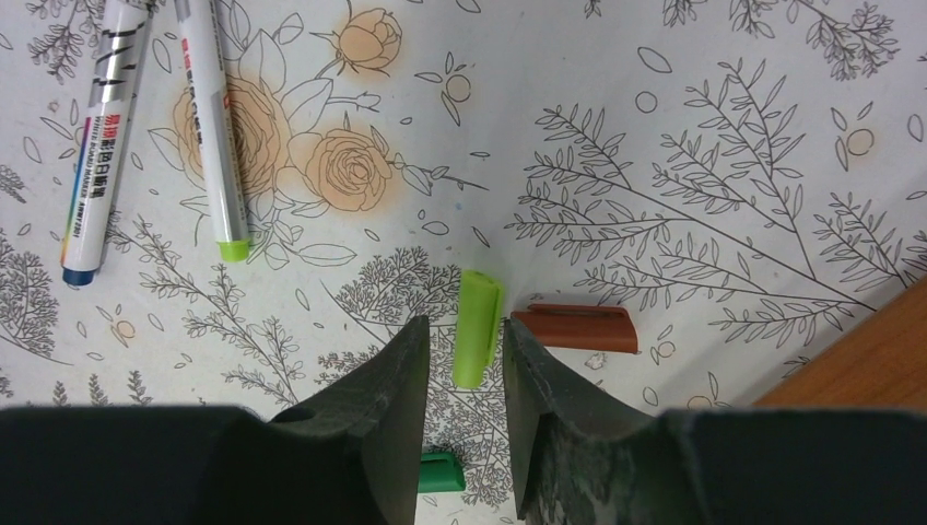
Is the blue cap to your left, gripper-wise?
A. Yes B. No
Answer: A.
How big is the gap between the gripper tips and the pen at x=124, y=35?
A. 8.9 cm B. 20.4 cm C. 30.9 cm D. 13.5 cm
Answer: D.
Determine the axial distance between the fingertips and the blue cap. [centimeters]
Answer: 2.2 cm.
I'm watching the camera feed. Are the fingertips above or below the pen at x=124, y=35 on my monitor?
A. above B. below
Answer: B.
